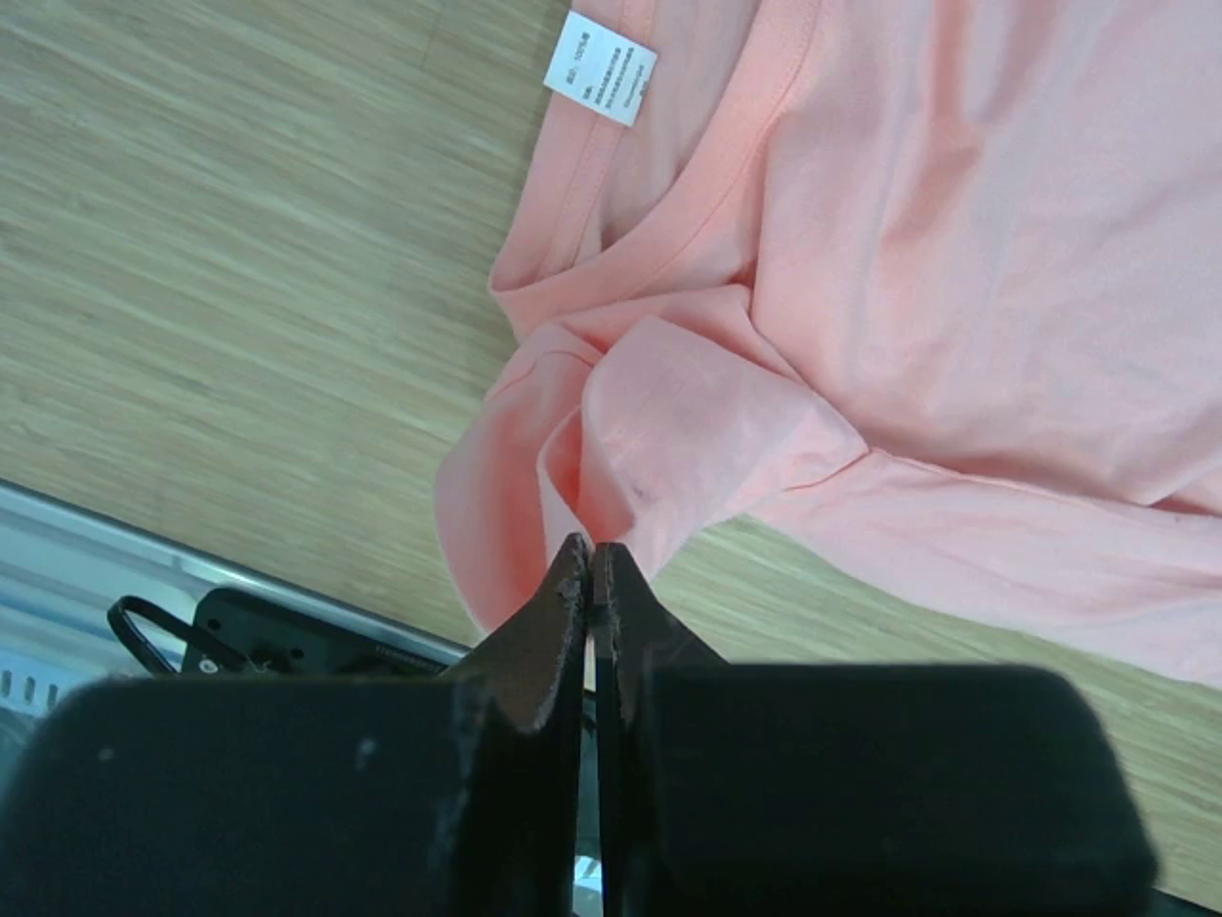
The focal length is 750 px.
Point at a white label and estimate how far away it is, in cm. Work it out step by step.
Pixel: (600, 67)
Opposite edges: (558, 48), (643, 90)
Apparent size = sqrt((643 - 558)^2 + (90 - 48)^2) = 95 px
Physical size ≈ 3.2 cm
Distance from the camera = focal length * physical size / apparent size = 750 * 3.2 / 95 = 25.3 cm
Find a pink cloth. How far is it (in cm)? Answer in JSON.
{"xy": [875, 297], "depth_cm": 29.4}
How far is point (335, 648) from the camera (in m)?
0.360
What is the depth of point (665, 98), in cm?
26.7
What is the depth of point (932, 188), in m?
0.278
